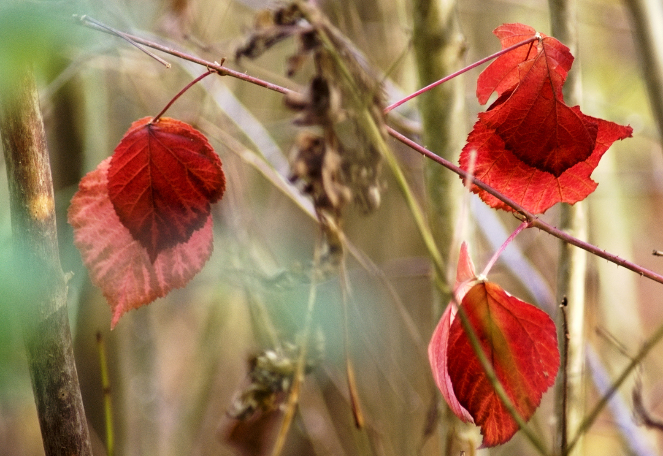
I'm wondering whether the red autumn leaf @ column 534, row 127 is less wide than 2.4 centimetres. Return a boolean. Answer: false
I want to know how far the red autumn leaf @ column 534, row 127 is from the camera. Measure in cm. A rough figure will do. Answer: approximately 24 centimetres
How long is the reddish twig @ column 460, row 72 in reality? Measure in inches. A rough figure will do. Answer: approximately 2 inches
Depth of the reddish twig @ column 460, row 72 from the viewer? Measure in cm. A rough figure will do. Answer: approximately 24 centimetres
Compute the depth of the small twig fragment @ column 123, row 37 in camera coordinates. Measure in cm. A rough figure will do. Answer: approximately 22 centimetres
